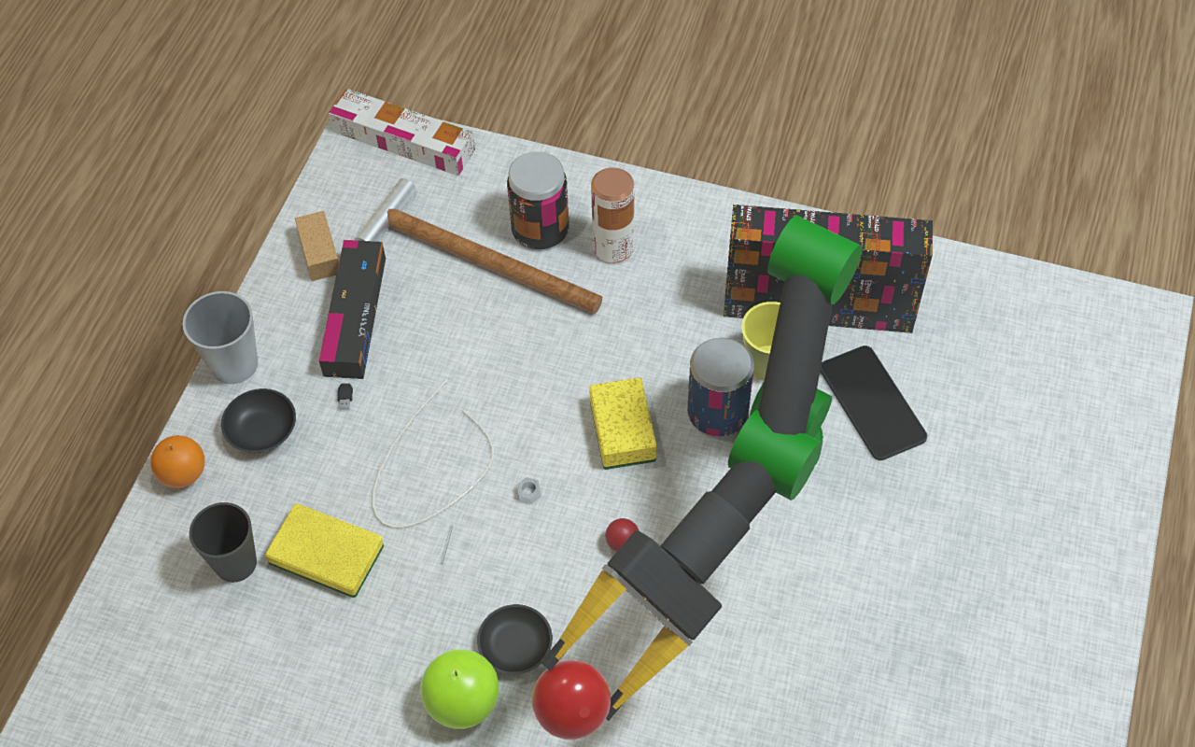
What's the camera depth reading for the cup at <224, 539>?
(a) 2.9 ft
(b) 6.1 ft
b
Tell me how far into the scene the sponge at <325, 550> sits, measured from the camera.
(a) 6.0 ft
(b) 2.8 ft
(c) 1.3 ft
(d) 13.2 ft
a
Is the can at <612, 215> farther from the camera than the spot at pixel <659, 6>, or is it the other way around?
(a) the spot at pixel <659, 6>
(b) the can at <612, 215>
a
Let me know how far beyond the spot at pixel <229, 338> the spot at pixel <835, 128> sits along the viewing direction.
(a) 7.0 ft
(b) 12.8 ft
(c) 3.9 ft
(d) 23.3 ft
c
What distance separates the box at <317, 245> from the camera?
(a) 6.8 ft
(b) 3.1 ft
a
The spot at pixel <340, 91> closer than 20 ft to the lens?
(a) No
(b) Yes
b
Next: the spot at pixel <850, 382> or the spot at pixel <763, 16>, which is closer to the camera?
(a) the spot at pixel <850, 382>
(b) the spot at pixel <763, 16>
a
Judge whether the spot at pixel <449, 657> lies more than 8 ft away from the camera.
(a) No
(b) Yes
a
